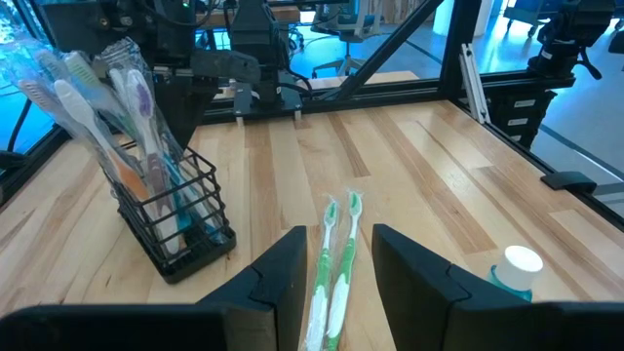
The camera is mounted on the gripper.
Q1. The small teal bottle, left or right of the fingertips, and how much?
A1. Right 11.9cm

Q2. Checking: how far is the small teal bottle from my camera right now?
A2. 20.4cm

Q3. Is the green-and-white toothbrush near (x=341, y=288) within a radius of 14cm around the gripper fingertips? Return a boolean.
A3. False

Q4. Report the small teal bottle's offset above or below the gripper's aim line in the gripper's frame.
A4. Down 7.3cm

